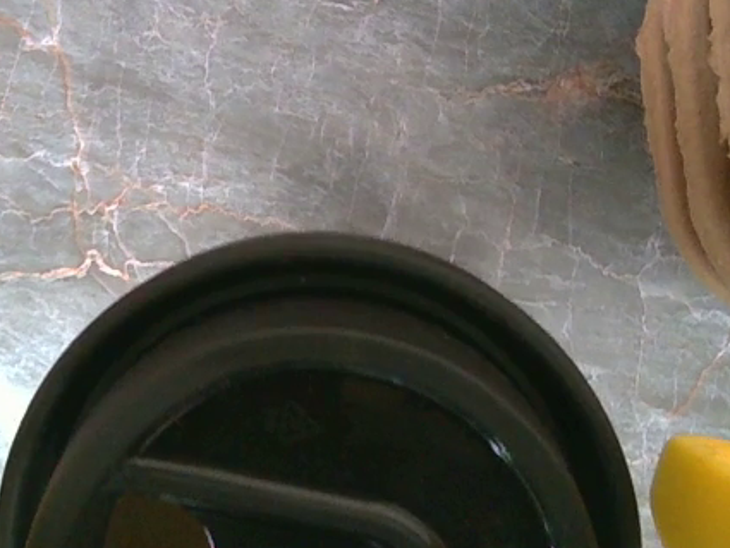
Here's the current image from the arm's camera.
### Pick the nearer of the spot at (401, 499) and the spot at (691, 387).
The spot at (401, 499) sits closer.

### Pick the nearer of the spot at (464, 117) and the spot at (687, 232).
The spot at (687, 232) sits closer.

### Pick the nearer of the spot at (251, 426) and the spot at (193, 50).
The spot at (251, 426) sits closer.

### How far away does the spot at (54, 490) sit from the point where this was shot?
It's about 7.6 cm away.

